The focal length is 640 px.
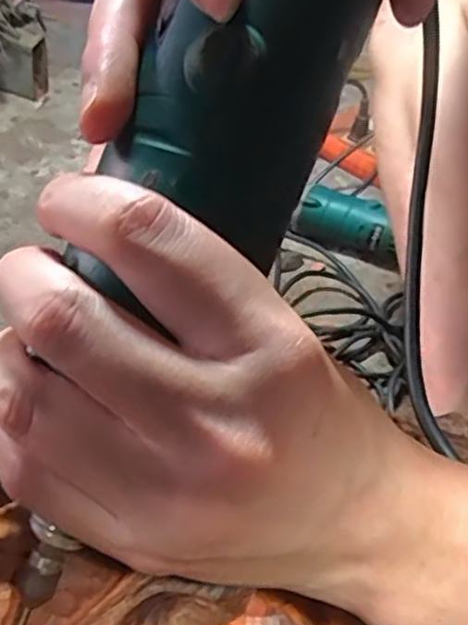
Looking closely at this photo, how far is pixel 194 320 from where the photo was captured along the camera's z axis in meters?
0.137

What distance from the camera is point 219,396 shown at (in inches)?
5.25

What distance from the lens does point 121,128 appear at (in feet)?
0.514

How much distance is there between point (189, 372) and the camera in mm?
133

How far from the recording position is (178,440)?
133mm

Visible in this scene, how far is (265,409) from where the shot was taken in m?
0.136

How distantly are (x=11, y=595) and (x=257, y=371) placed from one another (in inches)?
4.54

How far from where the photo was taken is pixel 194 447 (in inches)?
5.24

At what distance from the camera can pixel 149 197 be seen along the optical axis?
0.448 ft

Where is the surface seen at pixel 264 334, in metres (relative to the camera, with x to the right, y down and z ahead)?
(0.006, 0.005, 0.138)

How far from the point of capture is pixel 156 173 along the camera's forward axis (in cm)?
15.2

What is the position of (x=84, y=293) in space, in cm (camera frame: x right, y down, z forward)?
(-3.2, -0.4, 13.3)

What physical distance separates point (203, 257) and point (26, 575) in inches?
4.92

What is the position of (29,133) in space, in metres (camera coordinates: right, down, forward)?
(-0.297, -0.253, 0.924)
